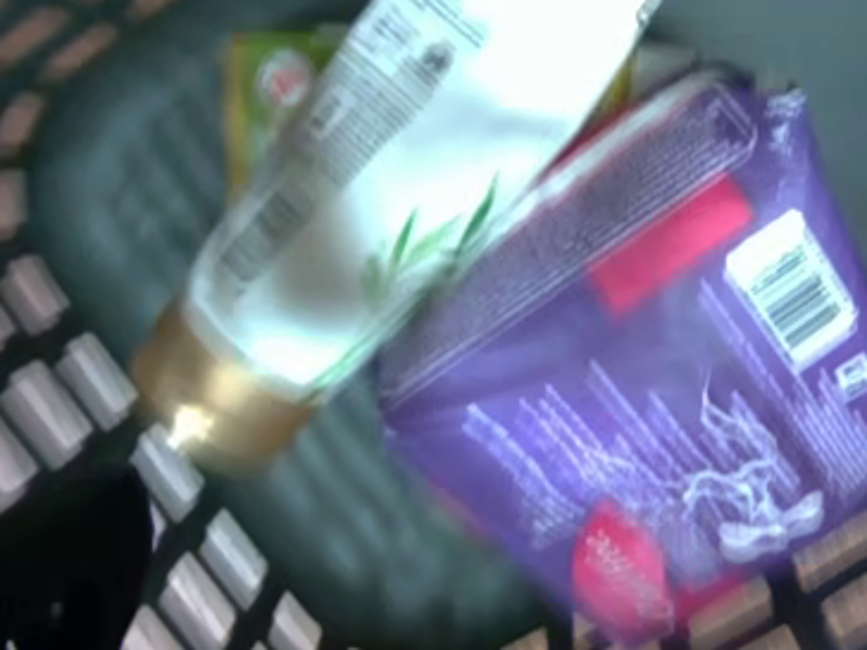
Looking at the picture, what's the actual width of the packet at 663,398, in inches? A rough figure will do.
About 5 inches

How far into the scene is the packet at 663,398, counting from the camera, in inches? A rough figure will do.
About 7 inches

